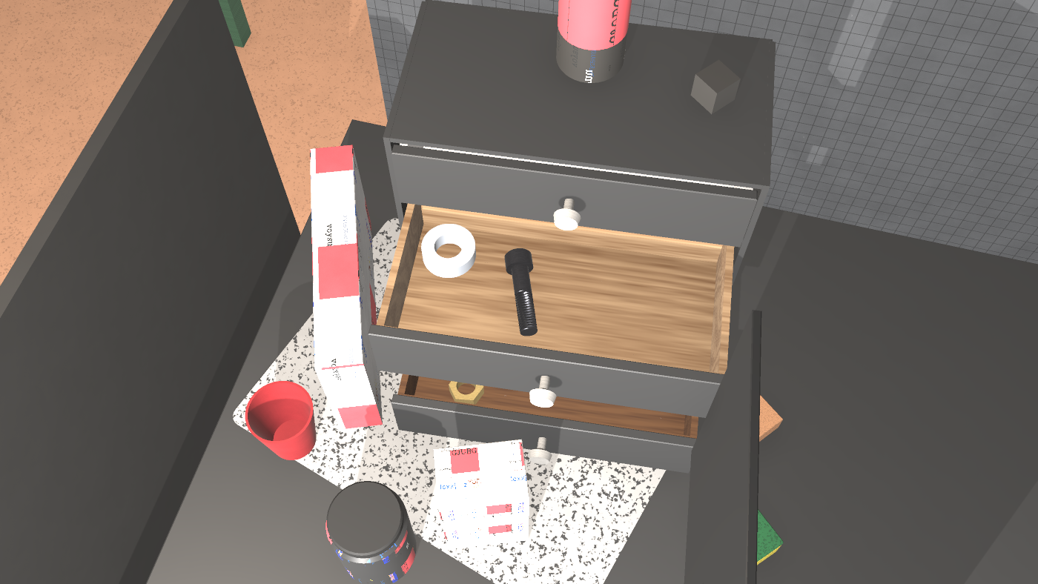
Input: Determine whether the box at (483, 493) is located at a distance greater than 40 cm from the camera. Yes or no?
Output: yes
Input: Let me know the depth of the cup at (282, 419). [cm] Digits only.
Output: 124.2
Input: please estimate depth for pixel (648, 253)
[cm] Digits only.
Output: 114.0
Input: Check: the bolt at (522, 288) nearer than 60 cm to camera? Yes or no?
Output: no
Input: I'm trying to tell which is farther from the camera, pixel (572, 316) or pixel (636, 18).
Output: pixel (636, 18)
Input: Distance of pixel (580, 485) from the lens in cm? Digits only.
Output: 121.2
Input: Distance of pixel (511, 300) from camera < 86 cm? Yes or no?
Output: no
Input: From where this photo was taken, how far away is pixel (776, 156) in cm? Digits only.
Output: 153.1
